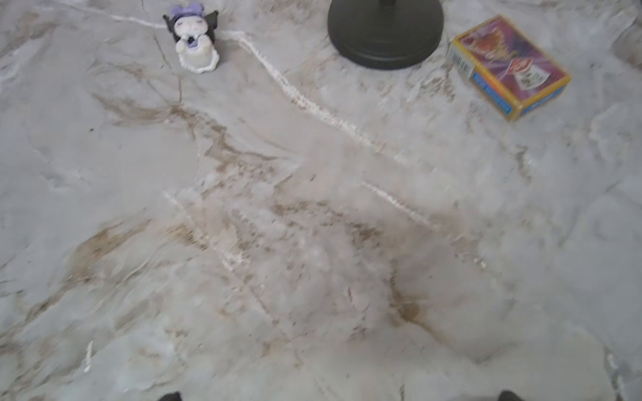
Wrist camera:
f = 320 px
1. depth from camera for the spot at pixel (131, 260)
approximately 239 mm
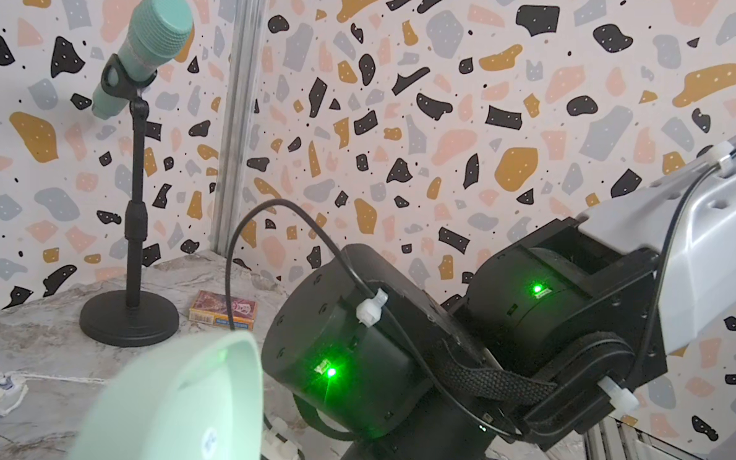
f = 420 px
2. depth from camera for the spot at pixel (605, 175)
approximately 629 mm
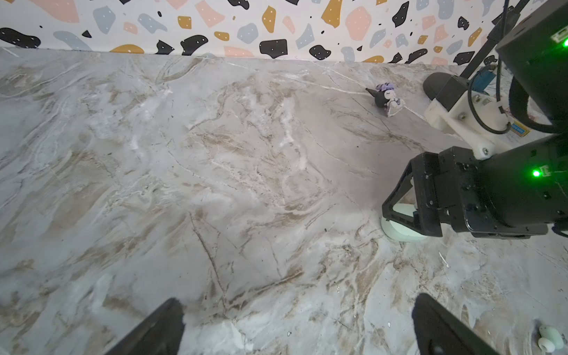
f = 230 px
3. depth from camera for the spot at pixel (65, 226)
approximately 246 mm
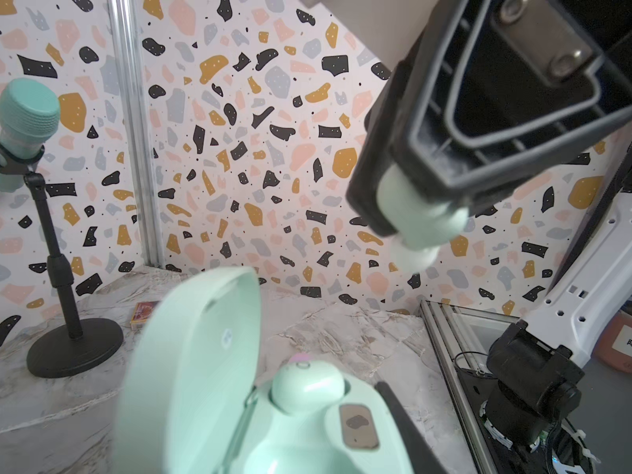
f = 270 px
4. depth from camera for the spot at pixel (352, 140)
approximately 604 mm
